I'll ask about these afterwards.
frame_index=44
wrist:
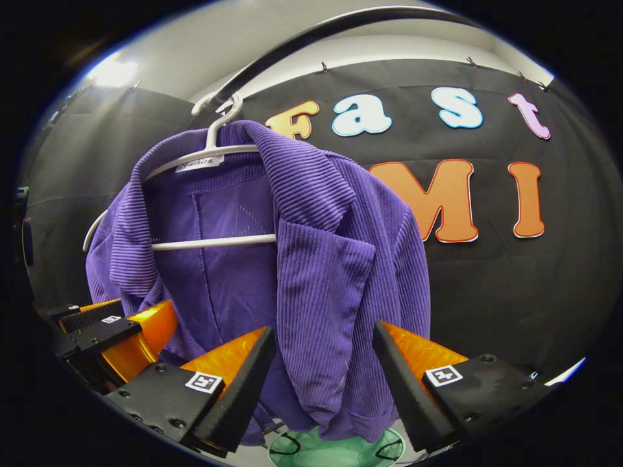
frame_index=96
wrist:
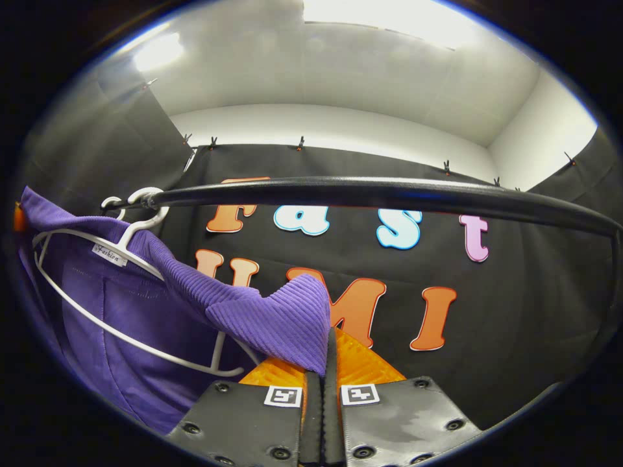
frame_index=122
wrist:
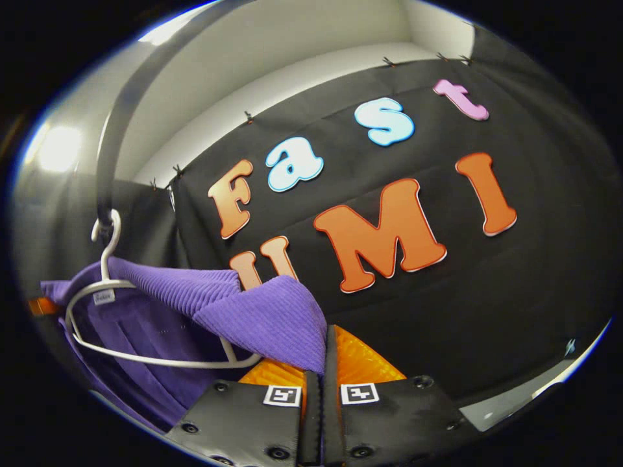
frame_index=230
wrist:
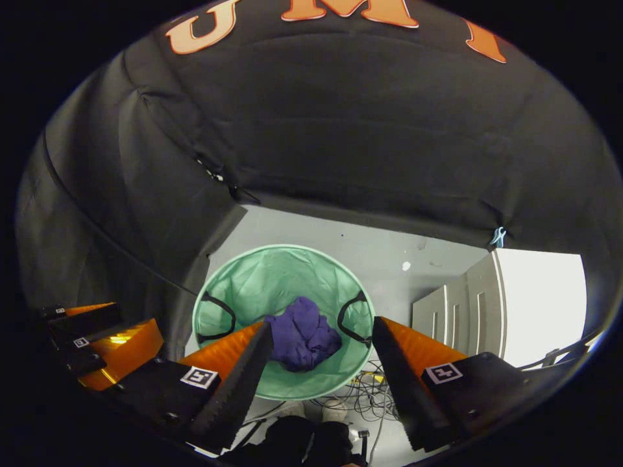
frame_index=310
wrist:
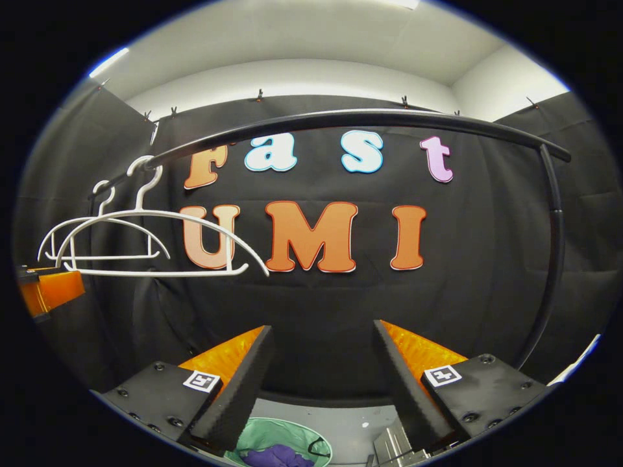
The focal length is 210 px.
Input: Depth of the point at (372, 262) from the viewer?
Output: 83.1 cm
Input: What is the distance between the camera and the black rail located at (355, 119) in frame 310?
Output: 15.6 cm
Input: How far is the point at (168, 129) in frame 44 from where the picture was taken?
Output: 82.8 cm
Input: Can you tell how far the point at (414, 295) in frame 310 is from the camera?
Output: 80.9 cm
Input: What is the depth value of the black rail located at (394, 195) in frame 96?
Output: 10.1 cm
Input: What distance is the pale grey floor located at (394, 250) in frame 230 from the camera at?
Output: 94.5 cm
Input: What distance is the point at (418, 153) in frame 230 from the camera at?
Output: 60.2 cm
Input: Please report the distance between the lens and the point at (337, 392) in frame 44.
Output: 16.8 cm
